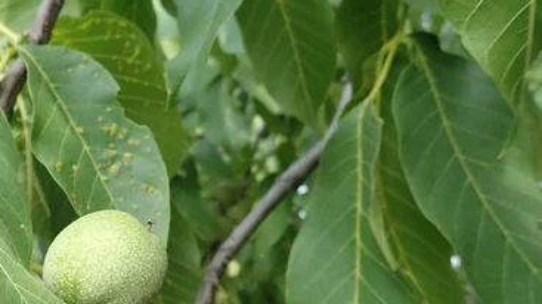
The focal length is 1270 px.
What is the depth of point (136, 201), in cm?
45.6
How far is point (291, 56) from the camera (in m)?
0.581
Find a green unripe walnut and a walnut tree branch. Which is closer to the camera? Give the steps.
Green unripe walnut: pixel (107, 266), depth ≈ 40.2 cm
Walnut tree branch: pixel (235, 245), depth ≈ 58.6 cm
Depths: 40.2 < 58.6
Closer: green unripe walnut
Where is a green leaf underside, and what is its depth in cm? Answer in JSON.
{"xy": [2, 256], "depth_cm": 36.6}
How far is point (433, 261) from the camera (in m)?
0.581
